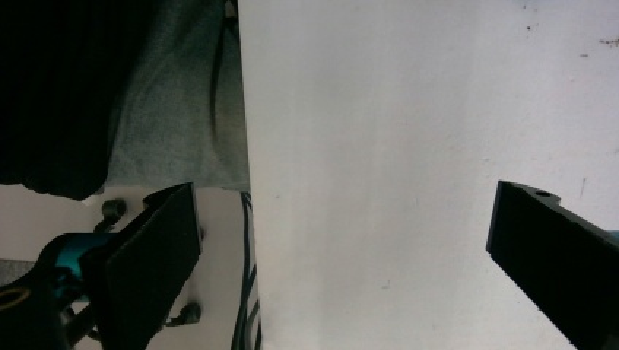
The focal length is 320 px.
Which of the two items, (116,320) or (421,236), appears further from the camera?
(421,236)

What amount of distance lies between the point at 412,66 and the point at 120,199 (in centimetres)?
94.0

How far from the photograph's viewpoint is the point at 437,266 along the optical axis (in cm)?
23.5

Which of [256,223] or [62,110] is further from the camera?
[62,110]

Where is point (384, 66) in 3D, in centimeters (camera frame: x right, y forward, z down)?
(5.0, 20.8, -7.1)

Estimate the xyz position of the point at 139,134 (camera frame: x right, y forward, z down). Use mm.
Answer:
(-174, 324, -41)

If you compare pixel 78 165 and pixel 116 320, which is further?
pixel 78 165

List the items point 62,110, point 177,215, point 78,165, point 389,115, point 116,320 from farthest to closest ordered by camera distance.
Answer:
point 78,165
point 62,110
point 389,115
point 177,215
point 116,320

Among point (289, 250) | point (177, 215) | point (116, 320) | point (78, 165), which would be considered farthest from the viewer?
point (78, 165)

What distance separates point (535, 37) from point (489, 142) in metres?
0.07

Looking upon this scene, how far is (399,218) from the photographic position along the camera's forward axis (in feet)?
0.75

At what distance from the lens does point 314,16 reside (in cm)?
20.4

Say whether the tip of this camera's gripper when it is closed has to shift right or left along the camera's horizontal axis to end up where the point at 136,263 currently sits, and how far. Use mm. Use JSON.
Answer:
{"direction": "left", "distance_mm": 46}

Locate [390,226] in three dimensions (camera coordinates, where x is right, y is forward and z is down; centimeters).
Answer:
(5.9, 23.0, 3.8)

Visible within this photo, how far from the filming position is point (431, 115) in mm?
213

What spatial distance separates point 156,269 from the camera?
7.5 cm

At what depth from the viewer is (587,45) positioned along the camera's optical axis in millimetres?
202

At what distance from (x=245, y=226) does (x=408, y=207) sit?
73.6 cm

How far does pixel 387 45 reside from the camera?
20.5cm

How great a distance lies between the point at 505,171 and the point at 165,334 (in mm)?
1104

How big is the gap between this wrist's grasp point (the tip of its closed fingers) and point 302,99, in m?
0.12

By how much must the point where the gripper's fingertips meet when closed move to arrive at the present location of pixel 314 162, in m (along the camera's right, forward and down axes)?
(-0.005, 0.110, -0.015)

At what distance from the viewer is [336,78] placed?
0.21m

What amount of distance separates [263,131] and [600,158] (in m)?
0.23

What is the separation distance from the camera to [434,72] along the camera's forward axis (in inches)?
8.17

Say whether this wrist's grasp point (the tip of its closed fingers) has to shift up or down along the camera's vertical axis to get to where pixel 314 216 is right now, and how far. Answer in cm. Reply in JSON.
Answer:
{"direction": "down", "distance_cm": 2.4}

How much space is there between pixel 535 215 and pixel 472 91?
0.15m
